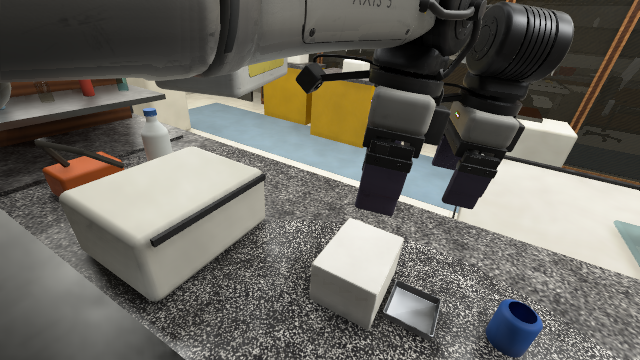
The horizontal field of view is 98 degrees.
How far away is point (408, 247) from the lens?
1006 millimetres

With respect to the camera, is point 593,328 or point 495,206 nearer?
point 593,328

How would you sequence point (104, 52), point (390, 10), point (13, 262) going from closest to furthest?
point (104, 52) < point (390, 10) < point (13, 262)

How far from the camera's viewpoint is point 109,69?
0.290ft

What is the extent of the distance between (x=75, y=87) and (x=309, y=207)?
5.156 ft

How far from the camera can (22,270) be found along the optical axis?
240 millimetres

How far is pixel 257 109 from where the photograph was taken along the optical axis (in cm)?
552.5

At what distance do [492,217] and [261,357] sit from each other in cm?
124.9

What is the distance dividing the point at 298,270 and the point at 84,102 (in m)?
1.407

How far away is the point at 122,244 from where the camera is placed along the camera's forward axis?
0.665 metres

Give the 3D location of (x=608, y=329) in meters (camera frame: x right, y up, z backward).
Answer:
(0.791, -0.410, -0.771)

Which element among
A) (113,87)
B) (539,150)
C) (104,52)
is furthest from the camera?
(539,150)

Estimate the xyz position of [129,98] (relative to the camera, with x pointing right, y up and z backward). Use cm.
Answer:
(-103.4, 44.2, -152.8)

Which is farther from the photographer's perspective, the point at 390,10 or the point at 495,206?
the point at 495,206

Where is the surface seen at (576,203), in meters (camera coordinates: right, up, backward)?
(1.421, -0.130, -1.558)

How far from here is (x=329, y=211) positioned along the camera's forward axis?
1166 millimetres

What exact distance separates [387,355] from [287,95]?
15.049 feet

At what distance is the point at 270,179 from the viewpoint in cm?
136.4

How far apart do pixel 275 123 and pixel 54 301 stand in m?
4.781

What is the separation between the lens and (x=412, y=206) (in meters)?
1.240

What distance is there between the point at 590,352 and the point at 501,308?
0.886 ft

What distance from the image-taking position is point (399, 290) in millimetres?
835

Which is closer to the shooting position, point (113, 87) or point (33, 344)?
point (33, 344)
